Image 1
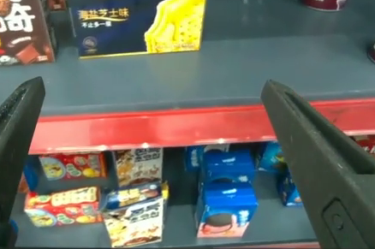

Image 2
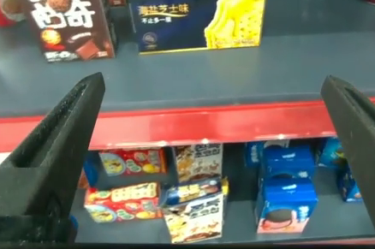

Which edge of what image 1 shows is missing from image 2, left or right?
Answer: Right.
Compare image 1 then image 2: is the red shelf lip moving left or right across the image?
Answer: Right.
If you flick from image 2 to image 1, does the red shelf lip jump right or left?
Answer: Left.
